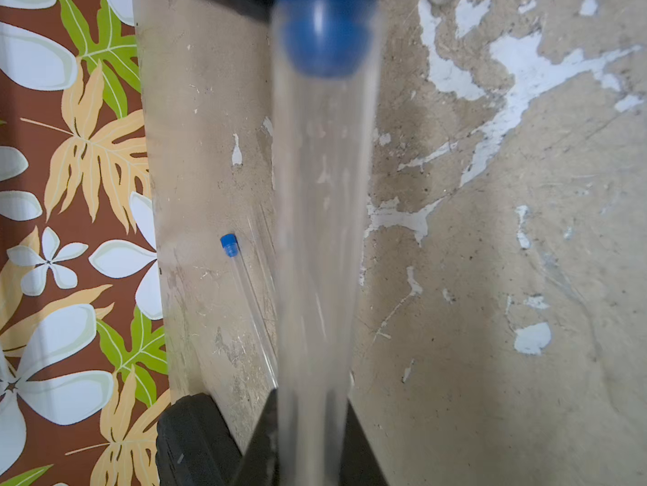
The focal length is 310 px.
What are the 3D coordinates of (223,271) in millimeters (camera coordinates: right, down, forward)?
(-119, 32, 359)

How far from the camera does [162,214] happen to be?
502 millimetres

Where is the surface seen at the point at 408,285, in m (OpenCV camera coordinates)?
(0.049, 0.023, 0.185)

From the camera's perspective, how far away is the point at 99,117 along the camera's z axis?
49.4cm

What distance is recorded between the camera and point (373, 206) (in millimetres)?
196

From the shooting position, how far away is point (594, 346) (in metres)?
0.129

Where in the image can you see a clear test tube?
[317, 224]

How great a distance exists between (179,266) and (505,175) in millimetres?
453

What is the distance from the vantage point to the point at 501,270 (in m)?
0.149

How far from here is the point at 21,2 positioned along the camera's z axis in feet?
1.369

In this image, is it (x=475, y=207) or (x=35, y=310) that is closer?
(x=475, y=207)

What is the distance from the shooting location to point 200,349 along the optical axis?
1.451ft

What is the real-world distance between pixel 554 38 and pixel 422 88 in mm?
56

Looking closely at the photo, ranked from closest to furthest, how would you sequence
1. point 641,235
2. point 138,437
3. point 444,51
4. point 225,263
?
point 641,235 → point 444,51 → point 225,263 → point 138,437

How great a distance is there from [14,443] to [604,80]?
0.741 meters

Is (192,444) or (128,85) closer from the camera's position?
(192,444)

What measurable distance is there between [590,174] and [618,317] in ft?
0.170

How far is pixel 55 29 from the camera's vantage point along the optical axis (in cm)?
44.6

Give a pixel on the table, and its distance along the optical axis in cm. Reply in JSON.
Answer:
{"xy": [532, 247], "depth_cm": 13.9}
